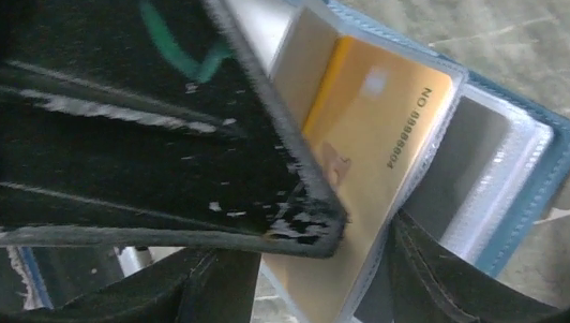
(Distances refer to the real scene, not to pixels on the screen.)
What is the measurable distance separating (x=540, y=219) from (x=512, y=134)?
0.040 metres

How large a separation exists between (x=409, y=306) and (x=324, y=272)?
0.052 meters

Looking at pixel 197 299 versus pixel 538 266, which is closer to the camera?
pixel 197 299

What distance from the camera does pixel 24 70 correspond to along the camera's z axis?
0.265 feet

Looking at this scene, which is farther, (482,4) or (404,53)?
(482,4)

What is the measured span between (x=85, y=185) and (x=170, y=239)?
19 mm

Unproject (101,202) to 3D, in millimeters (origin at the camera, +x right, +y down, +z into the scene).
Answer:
(-34, 8, 92)

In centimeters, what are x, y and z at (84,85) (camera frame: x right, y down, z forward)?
(-3.4, -1.3, 8.4)

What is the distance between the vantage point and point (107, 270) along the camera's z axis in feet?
0.766

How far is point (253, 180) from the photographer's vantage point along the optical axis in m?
0.100

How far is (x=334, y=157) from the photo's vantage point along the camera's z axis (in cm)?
14.4

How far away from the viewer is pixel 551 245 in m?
0.156

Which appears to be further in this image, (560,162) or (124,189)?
(560,162)

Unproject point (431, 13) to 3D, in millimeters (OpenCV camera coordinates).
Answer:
(52, -53, 161)

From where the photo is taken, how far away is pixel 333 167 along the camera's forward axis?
14.4 cm

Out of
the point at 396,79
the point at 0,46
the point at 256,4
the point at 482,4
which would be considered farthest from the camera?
the point at 256,4

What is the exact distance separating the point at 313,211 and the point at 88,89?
0.052m

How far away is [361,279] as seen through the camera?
0.446 ft

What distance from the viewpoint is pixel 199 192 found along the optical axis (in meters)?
0.097

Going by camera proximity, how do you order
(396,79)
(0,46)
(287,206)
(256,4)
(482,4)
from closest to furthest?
(0,46) < (287,206) < (396,79) < (482,4) < (256,4)

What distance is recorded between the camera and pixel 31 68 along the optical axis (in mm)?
81

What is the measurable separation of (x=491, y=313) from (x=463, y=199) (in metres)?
0.088
